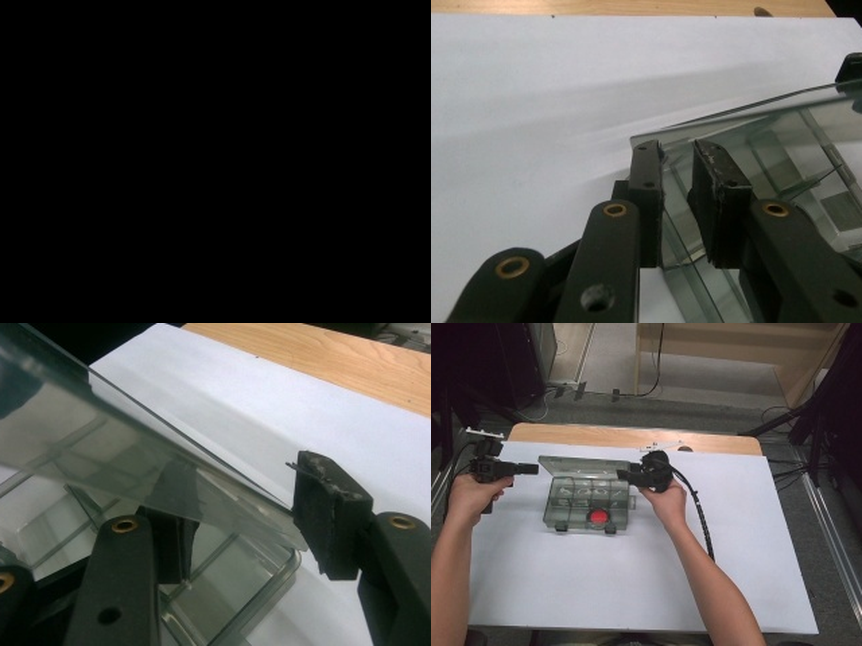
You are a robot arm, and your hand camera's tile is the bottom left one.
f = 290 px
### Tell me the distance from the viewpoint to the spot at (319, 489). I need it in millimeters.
I'd say 88 millimeters.

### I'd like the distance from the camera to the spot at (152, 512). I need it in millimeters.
80 millimeters or so.

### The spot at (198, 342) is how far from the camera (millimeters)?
The depth is 360 millimeters.

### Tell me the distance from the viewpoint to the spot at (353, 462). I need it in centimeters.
About 19.9 centimeters from the camera.

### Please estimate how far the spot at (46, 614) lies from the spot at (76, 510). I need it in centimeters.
Looks like 19.8 centimeters.

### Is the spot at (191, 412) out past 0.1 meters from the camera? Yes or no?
Yes

